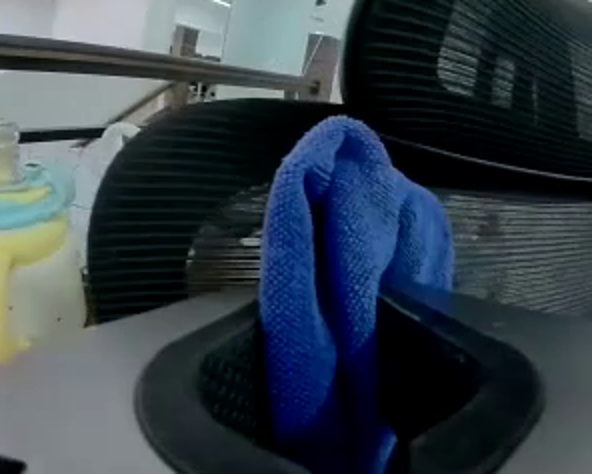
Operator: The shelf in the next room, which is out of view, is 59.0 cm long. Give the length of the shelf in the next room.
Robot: 59.0 cm
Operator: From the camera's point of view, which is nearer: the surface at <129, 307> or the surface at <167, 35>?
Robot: surface at <129, 307>
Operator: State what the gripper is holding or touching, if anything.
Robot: No gripper fingers can be clearly made out, so I can't tell that it is holding or touching anything.
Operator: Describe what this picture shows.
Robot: A bunched blue textured cloth rises from a dark, black-rimmed opening in a grey surface, with black mesh chairs behind it and a yellow and light blue object at the left.
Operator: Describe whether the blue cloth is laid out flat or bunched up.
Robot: The blue cloth is bunched up and draped in folds.
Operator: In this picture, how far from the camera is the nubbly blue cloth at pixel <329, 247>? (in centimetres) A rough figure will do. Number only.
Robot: 9
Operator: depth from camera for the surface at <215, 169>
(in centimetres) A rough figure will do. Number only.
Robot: 12
